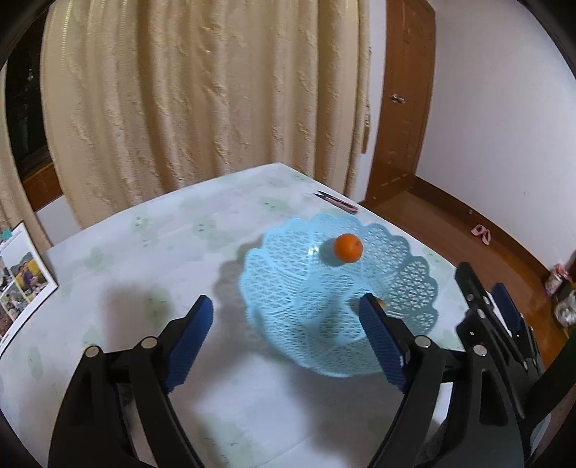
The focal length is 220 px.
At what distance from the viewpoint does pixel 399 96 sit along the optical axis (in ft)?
3.931

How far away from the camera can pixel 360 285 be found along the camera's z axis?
10.60 inches

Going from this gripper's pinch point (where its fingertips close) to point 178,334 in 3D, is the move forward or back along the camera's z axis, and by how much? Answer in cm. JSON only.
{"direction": "back", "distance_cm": 5.6}

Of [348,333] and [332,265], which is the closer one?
[348,333]

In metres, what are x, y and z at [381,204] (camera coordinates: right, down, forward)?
(0.877, -0.306, 1.887)

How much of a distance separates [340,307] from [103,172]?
0.672 m

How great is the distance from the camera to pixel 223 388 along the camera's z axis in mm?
172

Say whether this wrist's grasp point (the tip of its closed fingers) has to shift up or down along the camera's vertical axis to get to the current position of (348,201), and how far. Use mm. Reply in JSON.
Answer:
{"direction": "up", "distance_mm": 110}

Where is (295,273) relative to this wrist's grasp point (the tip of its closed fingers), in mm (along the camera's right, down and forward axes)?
(12, 11, 148)

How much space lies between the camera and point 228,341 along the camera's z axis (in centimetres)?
21.4

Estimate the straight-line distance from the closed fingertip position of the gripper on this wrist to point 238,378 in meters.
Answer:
0.125

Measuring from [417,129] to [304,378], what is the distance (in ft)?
7.205

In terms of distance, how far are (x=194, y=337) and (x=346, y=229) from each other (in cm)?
25.4

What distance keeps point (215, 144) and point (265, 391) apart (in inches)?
24.84

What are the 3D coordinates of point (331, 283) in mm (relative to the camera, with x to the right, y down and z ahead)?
(58, 58, 272)

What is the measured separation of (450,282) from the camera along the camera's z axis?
0.875ft

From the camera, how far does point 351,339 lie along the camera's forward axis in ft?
0.701

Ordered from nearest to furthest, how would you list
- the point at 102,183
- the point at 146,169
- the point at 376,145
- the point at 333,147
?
1. the point at 102,183
2. the point at 146,169
3. the point at 333,147
4. the point at 376,145

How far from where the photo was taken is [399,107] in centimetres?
127.9

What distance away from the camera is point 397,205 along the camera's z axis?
190.5cm

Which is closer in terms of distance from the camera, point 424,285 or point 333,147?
point 424,285

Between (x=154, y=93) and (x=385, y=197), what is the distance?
191.8cm

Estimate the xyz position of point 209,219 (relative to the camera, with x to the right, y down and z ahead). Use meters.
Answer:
(-0.137, -0.033, 0.381)

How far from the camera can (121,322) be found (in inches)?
8.40

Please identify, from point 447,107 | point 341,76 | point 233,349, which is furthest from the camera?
point 447,107

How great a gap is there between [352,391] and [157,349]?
19.0 centimetres
